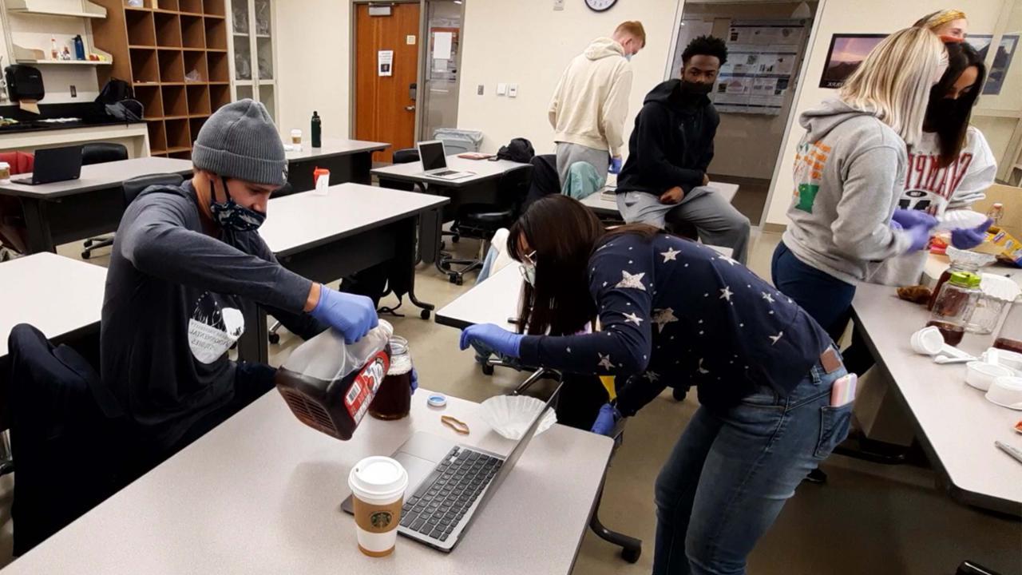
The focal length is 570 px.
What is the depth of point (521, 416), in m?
1.170
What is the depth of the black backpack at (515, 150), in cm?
482.4
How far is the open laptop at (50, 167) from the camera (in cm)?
279.7
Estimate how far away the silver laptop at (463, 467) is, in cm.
96.5
